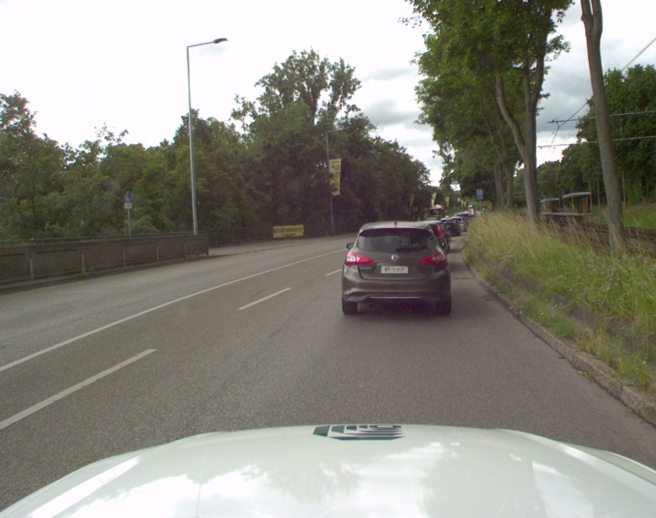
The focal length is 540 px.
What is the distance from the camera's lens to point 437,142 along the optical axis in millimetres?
31780

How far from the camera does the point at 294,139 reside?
50.5 m

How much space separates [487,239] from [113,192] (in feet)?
83.1

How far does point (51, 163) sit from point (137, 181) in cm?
483

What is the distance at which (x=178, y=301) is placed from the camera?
35.3 ft

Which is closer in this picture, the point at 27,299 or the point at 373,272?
the point at 373,272

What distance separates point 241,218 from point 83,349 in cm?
3568

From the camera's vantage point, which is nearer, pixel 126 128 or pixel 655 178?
pixel 126 128

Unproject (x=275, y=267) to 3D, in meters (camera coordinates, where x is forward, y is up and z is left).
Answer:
(18.39, -0.24, 1.76)

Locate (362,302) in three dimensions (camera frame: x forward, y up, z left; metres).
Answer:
(8.38, -0.65, -0.54)

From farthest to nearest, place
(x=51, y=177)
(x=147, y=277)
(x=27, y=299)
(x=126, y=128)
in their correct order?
(x=126, y=128) > (x=51, y=177) > (x=147, y=277) > (x=27, y=299)

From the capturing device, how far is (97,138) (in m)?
35.6

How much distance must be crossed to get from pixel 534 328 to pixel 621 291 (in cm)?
149

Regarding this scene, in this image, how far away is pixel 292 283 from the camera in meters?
13.5

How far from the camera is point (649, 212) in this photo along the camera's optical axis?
4024 centimetres

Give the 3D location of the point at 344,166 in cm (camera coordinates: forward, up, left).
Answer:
(6148, 1062, -203)

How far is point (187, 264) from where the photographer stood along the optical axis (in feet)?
67.9

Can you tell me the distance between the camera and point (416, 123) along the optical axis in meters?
28.2

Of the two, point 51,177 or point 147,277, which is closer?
point 147,277

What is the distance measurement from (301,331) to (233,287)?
18.2 ft

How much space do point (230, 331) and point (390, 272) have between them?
2.53 meters

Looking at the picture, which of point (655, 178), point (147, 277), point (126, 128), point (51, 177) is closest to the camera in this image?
point (147, 277)

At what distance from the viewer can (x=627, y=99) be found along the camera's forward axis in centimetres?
4449
